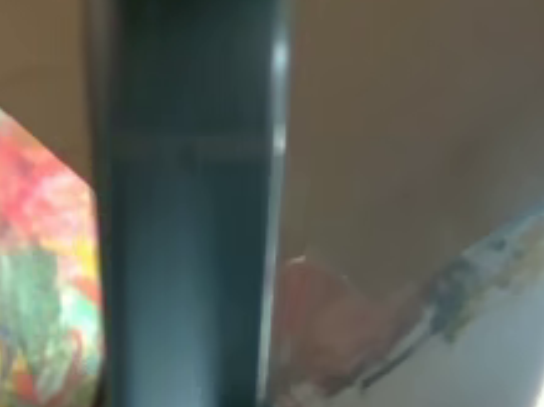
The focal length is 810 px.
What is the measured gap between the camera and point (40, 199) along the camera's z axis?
2.661 m

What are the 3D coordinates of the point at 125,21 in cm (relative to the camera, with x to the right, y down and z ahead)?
(-0.8, -1.0, 4.3)

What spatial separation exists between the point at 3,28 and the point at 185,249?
92.9 cm

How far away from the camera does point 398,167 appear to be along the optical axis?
1024mm

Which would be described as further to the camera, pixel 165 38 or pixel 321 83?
pixel 321 83

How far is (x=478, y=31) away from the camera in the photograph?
3.065 feet

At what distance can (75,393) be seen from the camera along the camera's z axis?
3.171m

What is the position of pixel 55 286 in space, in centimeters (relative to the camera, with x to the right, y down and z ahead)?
(-78.4, 29.9, 287.2)

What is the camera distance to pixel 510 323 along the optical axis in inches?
108.56

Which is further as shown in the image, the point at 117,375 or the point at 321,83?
the point at 321,83

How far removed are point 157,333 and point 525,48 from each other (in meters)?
0.962

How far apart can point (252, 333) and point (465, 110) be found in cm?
96.8

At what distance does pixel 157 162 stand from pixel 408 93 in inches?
37.30

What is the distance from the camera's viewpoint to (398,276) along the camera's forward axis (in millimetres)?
1113

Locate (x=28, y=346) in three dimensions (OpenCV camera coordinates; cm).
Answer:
(-92.5, 53.9, 301.1)

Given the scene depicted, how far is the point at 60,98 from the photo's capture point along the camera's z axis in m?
0.955

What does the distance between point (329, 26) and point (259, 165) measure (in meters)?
0.897

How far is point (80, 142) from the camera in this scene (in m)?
0.988

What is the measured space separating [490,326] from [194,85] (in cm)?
284.3

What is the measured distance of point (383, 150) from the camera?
101.0cm
